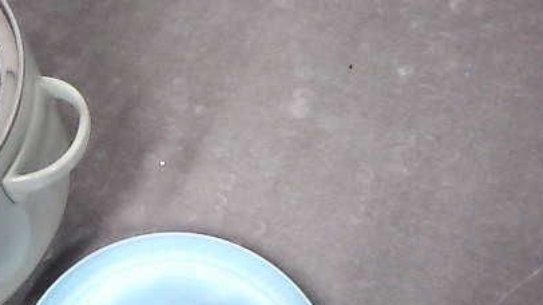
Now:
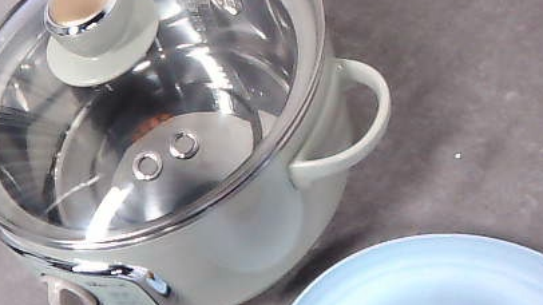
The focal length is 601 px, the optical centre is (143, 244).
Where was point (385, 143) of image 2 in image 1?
[102, 154]
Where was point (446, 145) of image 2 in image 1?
[152, 153]
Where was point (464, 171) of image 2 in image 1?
[169, 176]
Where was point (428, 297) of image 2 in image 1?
[148, 292]
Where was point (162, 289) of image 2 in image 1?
out of view
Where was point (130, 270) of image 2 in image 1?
out of view
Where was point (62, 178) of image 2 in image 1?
out of view
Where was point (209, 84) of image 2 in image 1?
out of view
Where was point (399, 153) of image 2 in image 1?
[114, 162]
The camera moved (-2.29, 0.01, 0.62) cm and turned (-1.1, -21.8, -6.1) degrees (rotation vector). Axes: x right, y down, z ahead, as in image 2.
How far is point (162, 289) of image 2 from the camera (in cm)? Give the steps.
Match in image 1: out of view, so can't triangulate
Estimated depth: about 35.2 cm
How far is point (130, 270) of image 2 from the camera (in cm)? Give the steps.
Match in image 1: out of view, so can't triangulate
Estimated depth: about 33.6 cm
